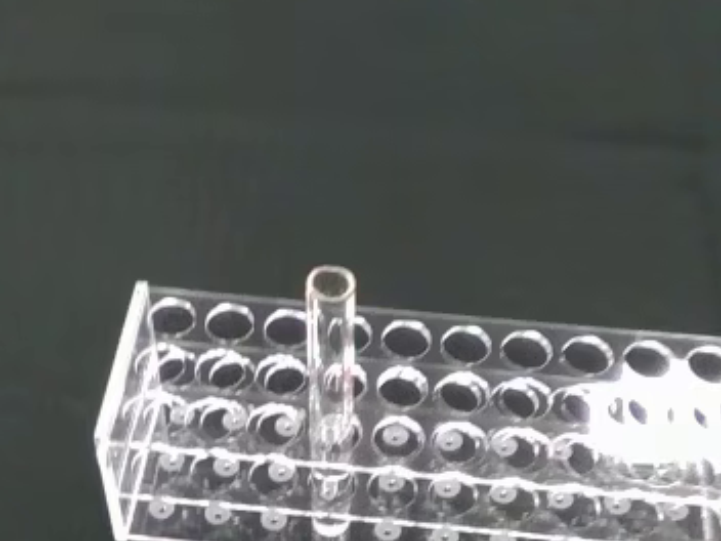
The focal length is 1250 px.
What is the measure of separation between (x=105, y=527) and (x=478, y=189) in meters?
0.272

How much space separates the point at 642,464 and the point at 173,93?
34.5 cm

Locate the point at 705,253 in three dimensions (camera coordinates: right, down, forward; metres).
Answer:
(0.173, -0.008, 0.642)

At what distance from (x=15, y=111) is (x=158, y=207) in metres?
0.112

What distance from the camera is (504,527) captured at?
1.595ft

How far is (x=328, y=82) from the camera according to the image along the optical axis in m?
0.722

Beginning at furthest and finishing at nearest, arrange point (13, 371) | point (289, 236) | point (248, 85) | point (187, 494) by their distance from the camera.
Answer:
1. point (248, 85)
2. point (289, 236)
3. point (13, 371)
4. point (187, 494)

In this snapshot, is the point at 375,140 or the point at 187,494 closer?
the point at 187,494

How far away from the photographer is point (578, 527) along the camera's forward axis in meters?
0.489

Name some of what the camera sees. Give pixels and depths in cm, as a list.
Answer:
- rack (521, 451): 50.6 cm
- tube (330, 404): 45.0 cm

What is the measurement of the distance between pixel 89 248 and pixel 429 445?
0.727 ft

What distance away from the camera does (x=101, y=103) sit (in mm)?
700

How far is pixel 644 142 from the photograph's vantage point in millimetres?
698

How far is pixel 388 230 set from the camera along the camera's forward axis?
0.643 m

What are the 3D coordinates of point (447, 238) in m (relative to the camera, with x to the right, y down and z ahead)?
(0.044, -0.016, 0.640)

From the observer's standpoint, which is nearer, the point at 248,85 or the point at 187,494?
the point at 187,494

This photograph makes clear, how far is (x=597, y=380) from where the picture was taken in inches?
20.67

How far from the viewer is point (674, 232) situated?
25.61 inches
